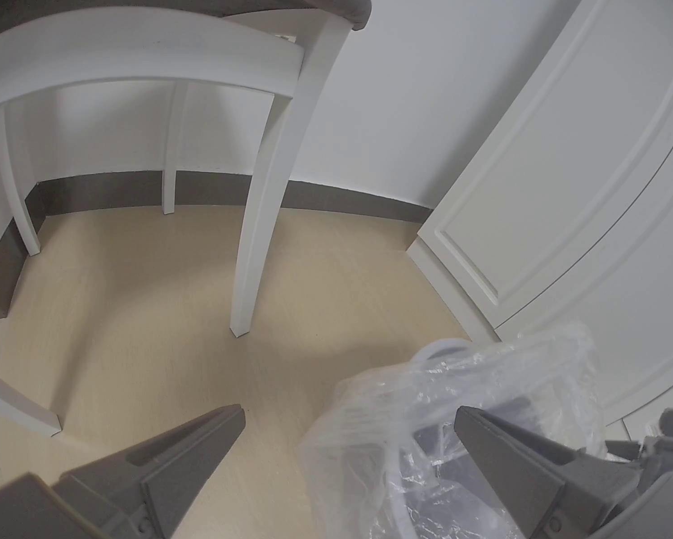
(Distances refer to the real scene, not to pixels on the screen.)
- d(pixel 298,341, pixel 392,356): 0.211 m
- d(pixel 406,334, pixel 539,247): 0.406 m
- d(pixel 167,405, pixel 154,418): 0.026 m
